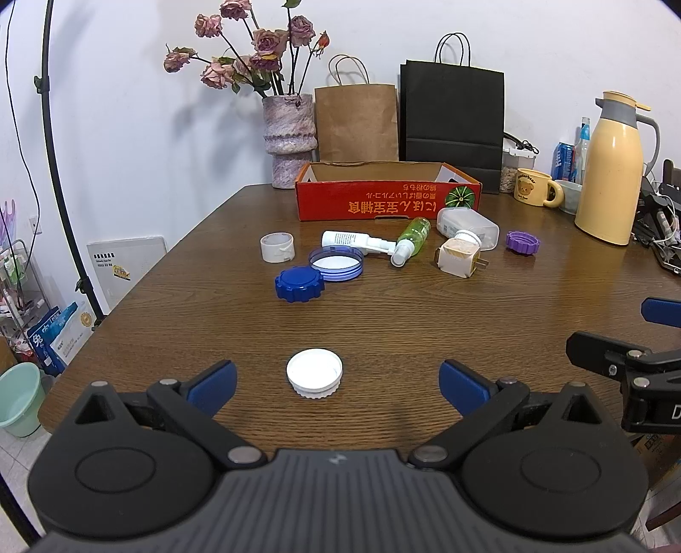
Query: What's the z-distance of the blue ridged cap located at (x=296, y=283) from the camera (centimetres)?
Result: Somewhere near 33.2 centimetres.
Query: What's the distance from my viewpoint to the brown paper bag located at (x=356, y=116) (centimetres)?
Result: I'd estimate 71.4 centimetres.
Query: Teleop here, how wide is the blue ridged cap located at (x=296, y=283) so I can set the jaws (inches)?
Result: Just about 2.1 inches.
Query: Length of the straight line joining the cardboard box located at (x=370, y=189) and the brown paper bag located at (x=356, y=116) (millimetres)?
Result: It's about 326 millimetres.
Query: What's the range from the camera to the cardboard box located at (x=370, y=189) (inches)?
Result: Around 20.3 inches.
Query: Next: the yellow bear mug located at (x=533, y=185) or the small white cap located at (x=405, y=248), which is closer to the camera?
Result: The small white cap sits closer.
